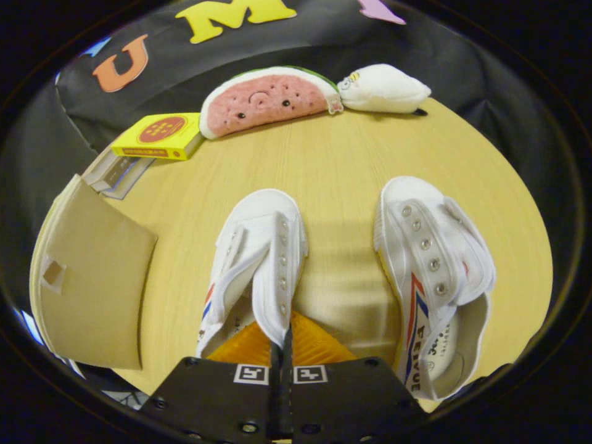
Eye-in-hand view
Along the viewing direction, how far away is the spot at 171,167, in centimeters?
38.1 cm

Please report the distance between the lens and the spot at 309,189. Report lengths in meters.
0.237 m

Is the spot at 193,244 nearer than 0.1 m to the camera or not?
no

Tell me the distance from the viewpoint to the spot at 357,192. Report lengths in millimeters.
219 mm

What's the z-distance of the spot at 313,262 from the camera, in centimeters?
18.0 cm

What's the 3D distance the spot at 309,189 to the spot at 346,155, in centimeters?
9.4 cm

